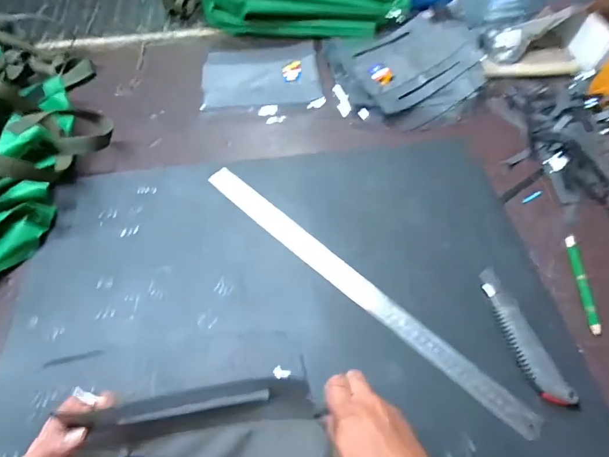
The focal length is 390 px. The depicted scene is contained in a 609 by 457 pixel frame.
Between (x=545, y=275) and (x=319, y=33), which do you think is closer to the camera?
(x=545, y=275)

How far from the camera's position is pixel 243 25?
0.854 meters

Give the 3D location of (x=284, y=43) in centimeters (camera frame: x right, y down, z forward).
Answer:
(-4.2, -39.3, 83.4)

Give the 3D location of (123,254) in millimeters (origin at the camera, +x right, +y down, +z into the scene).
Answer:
(-251, 37, 541)

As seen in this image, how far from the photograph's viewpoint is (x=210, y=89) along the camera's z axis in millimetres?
755

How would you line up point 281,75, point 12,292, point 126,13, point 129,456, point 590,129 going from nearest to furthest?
point 129,456 < point 12,292 < point 590,129 < point 281,75 < point 126,13

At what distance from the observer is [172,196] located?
23.35 inches

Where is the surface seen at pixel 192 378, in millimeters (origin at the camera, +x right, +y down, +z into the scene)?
(-128, 172, 447)

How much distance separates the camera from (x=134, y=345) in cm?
47.0

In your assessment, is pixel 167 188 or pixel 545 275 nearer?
pixel 545 275

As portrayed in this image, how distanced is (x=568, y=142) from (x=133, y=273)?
0.691 meters

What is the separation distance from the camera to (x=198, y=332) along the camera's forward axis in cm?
47.7

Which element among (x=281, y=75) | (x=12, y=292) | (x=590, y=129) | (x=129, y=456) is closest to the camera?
(x=129, y=456)

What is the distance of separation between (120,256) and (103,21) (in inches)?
27.46

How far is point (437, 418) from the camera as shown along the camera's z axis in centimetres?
41.5

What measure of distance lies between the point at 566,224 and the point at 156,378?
0.575m

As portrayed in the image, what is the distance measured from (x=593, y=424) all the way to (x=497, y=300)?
0.493ft

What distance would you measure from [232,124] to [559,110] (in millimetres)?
565

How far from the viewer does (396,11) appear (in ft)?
2.641

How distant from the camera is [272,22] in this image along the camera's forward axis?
32.79 inches

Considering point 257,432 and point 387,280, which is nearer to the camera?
point 257,432

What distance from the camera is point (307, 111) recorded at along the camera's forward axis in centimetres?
71.8

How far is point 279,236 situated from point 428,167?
0.874ft
